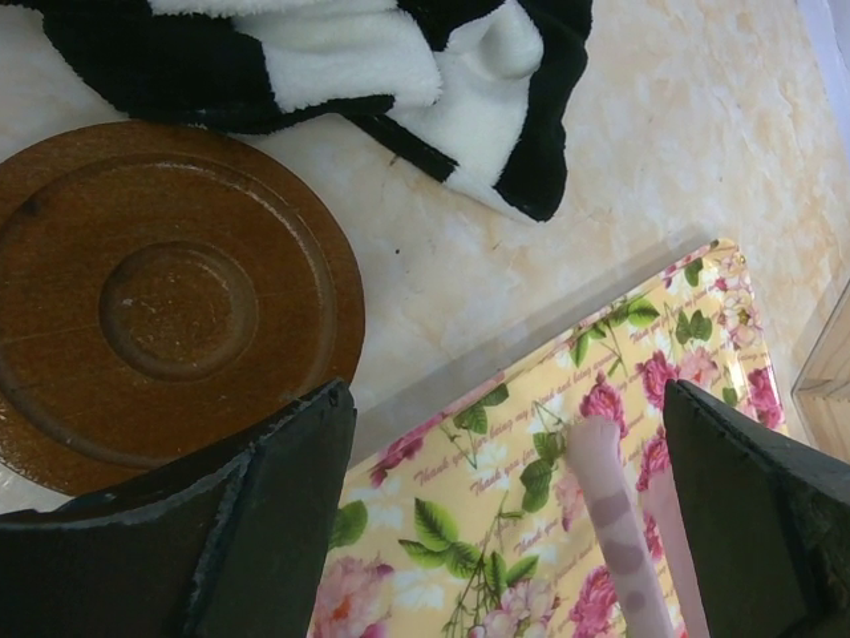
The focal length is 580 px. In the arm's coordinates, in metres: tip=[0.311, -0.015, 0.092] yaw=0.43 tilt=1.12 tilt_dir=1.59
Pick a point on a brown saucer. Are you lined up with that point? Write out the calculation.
Brown saucer: at (152, 305)
Spot straight below the gripper: (370, 389)
Gap right in the image ≈ -0.070 m
Gap up in the image ≈ 0.024 m
Image right, in the arm's axes = (cos(yaw), sin(yaw)) = (cos(0.43), sin(0.43)) = (0.909, 0.417)
Image up, in the arm's axes = (-sin(yaw), cos(yaw)) = (-0.417, 0.909)
Move = gap right × image right + gap up × image up = -0.070 × (0.909, 0.417) + 0.024 × (-0.417, 0.909) = (-0.074, -0.007) m
Goal = tip + move = (0.311, -0.015) + (-0.074, -0.007) = (0.237, -0.022) m
Distance to move = √((-0.074)² + (-0.007)²) = 0.074 m
Lined up (within 0.02 m)? 0.074 ≥ 0.02, so no
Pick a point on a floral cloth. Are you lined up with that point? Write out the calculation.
Floral cloth: at (464, 558)
Spot straight below the gripper: (370, 389)
Gap right in the image ≈ 0.042 m
Gap up in the image ≈ -0.067 m
Image right, in the arm's axes = (cos(yaw), sin(yaw)) = (cos(0.43), sin(0.43)) = (0.909, 0.417)
Image up, in the arm's axes = (-sin(yaw), cos(yaw)) = (-0.417, 0.909)
Move = gap right × image right + gap up × image up = 0.042 × (0.909, 0.417) + (-0.067) × (-0.417, 0.909) = (0.066, -0.043) m
Goal = tip + move = (0.311, -0.015) + (0.066, -0.043) = (0.377, -0.058) m
Distance to move = √(0.066² + (-0.043)²) = 0.079 m
Lined up (within 0.02 m)? 0.079 ≥ 0.02, so no
